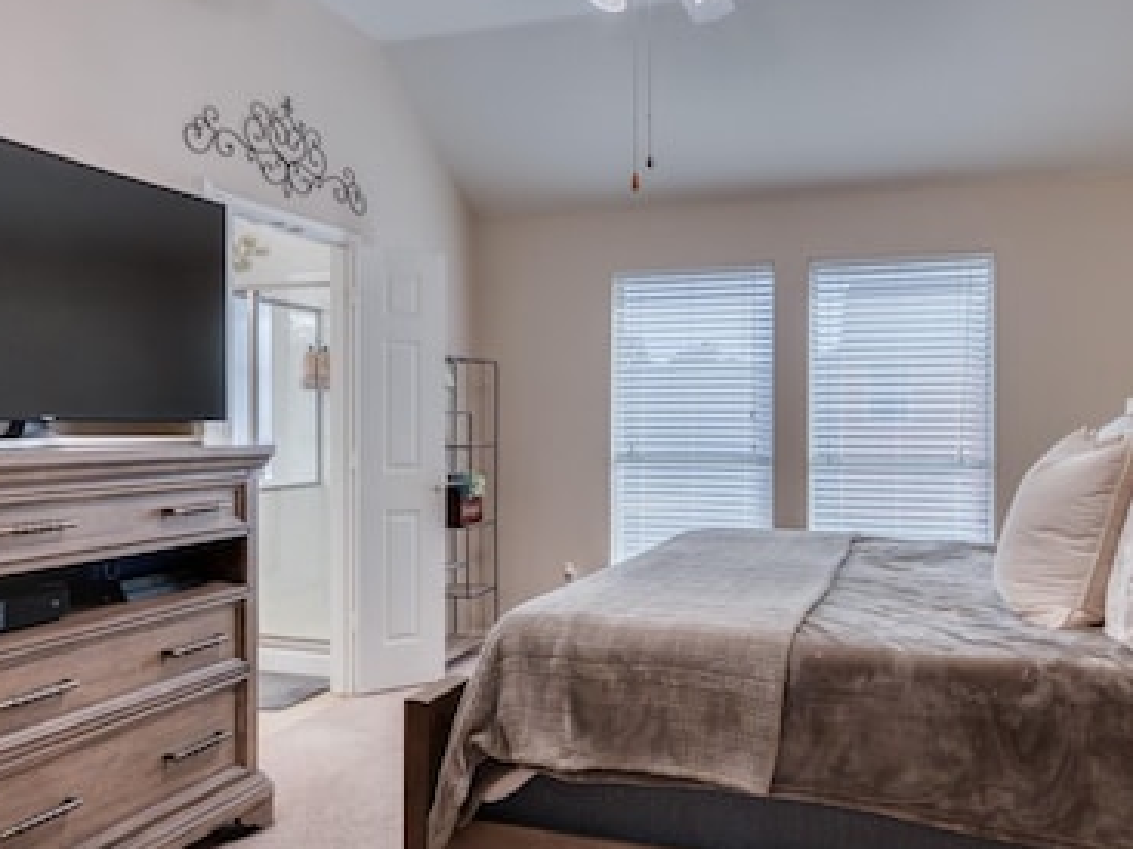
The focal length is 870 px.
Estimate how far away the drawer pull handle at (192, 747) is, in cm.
246.1
